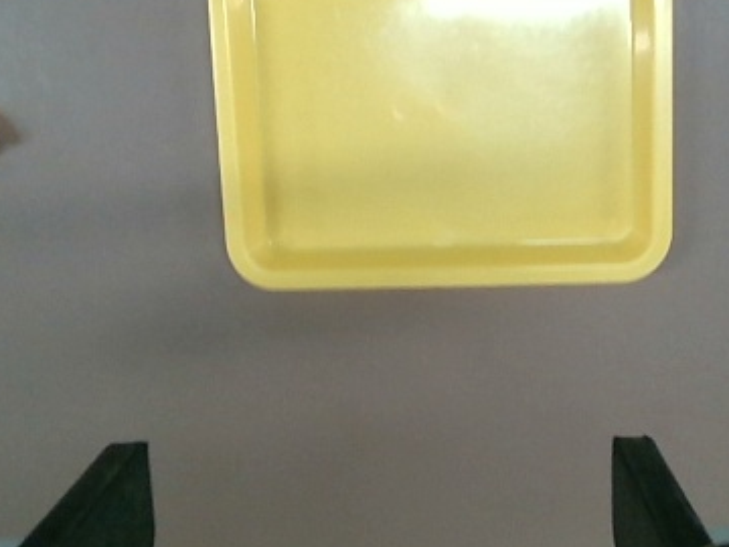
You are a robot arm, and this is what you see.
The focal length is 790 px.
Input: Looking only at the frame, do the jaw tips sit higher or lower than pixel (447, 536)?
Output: The jaw tips are higher in the frame.
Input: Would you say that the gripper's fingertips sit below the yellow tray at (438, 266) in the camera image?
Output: Yes.
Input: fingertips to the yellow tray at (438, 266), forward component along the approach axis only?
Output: About 16.4in, forward only.
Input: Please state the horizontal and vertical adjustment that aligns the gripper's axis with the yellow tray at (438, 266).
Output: Move the gripper 0.7in to the right and 2.5in down.
